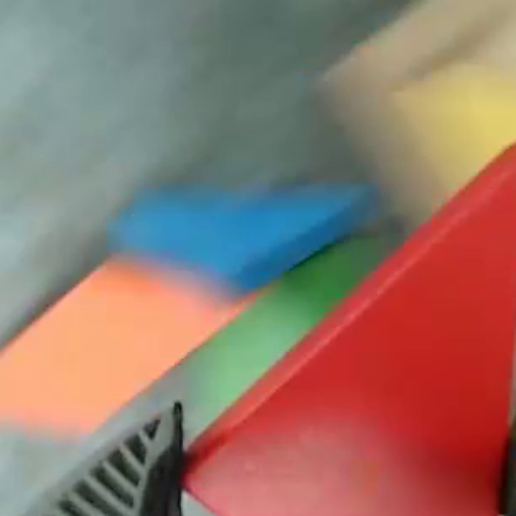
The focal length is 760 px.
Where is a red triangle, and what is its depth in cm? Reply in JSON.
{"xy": [354, 464], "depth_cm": 11.4}
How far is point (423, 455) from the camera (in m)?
0.113
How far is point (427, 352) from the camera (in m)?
0.108
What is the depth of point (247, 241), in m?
0.152
